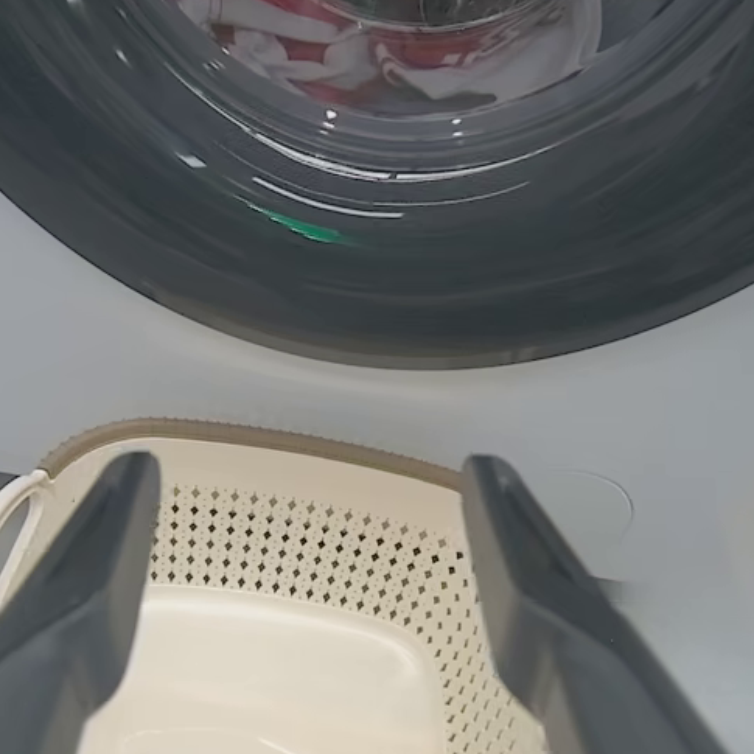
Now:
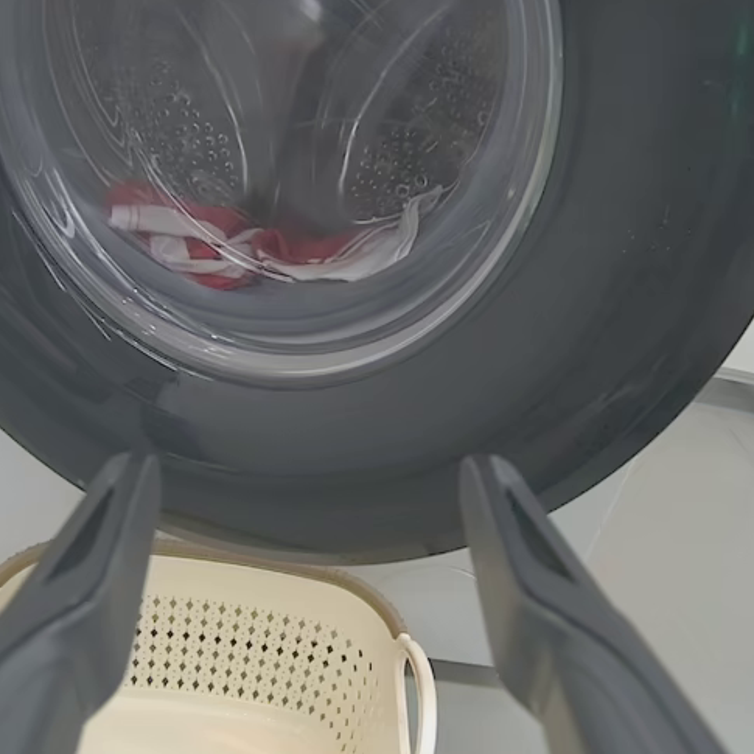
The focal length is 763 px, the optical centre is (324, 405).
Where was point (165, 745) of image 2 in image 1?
[242, 652]
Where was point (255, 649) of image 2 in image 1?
[347, 552]
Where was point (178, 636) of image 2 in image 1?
[257, 533]
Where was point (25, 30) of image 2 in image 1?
out of view
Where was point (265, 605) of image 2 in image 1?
[361, 504]
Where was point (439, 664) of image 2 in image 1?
hidden
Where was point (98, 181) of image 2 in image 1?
out of view
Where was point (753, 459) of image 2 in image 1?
out of view
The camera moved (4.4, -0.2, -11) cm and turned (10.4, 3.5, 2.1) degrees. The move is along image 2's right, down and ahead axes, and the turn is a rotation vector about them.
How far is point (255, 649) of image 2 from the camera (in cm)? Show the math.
Same point in image 1: (347, 552)
Lens distortion: small
Without the rotation = (347, 552) rotated by (-10.4, -3.5, -2.1) degrees = (309, 702)
Parallax in x = 309 − 255 = 54 px
Pixels from centre = 309 − 324 = -15 px
Depth = (focal length × move right − pixels from centre × move ahead) / parallax = (763 × 4.4 − (-15) × (-11)) / 54 = (3357.2 − 165) / 54 = 3192.2 / 54 = 59.1 cm
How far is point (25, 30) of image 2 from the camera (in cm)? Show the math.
Same point in image 1: out of view, so can't triangulate
Depth ≈ 43.0 cm
